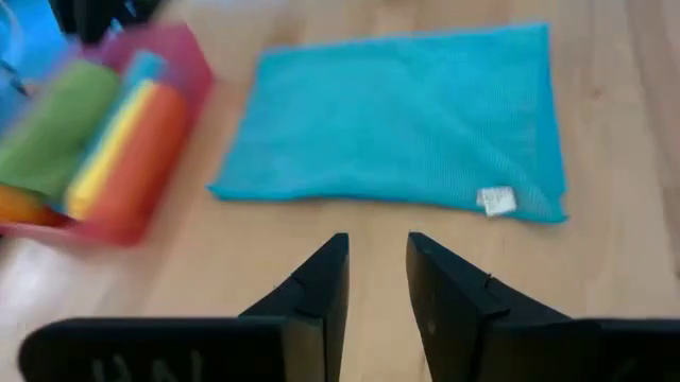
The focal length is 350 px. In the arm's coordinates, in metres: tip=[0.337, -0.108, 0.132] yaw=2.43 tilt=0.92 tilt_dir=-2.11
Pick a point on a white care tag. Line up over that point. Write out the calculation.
White care tag: at (496, 200)
Going straight down, the gripper lands at: (407, 335)
Error right in the picture ≈ 0.075 m
Error up in the picture ≈ 0.090 m
Picture right, in the arm's axes = (cos(yaw), sin(yaw)) = (cos(2.43), sin(2.43)) = (-0.757, 0.653)
Picture up, in the arm's axes = (-sin(yaw), cos(yaw)) = (-0.653, -0.757)
Move = error right · picture right + error up · picture up = 0.075 · (-0.757, 0.653) + 0.090 · (-0.653, -0.757) = (-0.116, -0.019) m
Goal = tip + move = (0.337, -0.108) + (-0.116, -0.019) = (0.221, -0.127) m
Length of the move = √((-0.116)² + (-0.019)²) = 0.118 m
Lined up before the move (within 0.02 m)? 0.118 ≥ 0.02, so no
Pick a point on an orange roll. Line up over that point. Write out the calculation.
Orange roll: at (143, 149)
Going straight down, the gripper lands at: (407, 335)
Error right in the picture ≈ -0.233 m
Error up in the picture ≈ 0.170 m
Picture right, in the arm's axes = (cos(yaw), sin(yaw)) = (cos(2.43), sin(2.43)) = (-0.757, 0.653)
Picture up, in the arm's axes = (-sin(yaw), cos(yaw)) = (-0.653, -0.757)
Move = error right · picture right + error up · picture up = -0.233 · (-0.757, 0.653) + 0.170 · (-0.653, -0.757) = (0.065, -0.281) m
Goal = tip + move = (0.337, -0.108) + (0.065, -0.281) = (0.402, -0.389) m
Length of the move = √(0.065² + (-0.281)²) = 0.288 m
Lined up before the move (within 0.02 m)? 0.288 ≥ 0.02, so no
